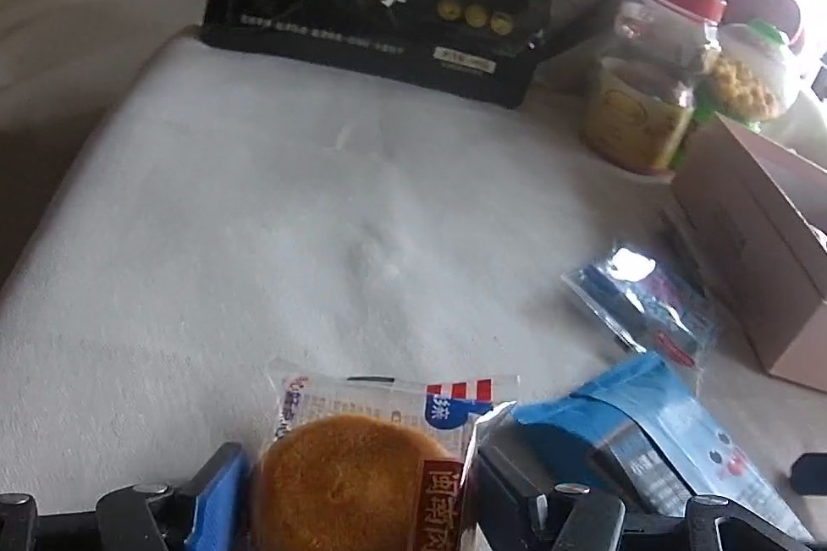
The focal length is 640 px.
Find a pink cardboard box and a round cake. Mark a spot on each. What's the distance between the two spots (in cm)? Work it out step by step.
Pink cardboard box: pixel (826, 331), depth ≈ 25.3 cm
Round cake: pixel (337, 487), depth ≈ 12.7 cm
Offset in the image plane ≈ 24.1 cm
Depth offset = 25.3 - 12.7 = 12.6 cm
Total distance = √(offset in the image plane² + depth offset²) = √(24.1² + 12.6²) = 27.2 cm
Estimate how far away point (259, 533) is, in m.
0.13
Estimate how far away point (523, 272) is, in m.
0.28
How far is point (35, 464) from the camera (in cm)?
14.9
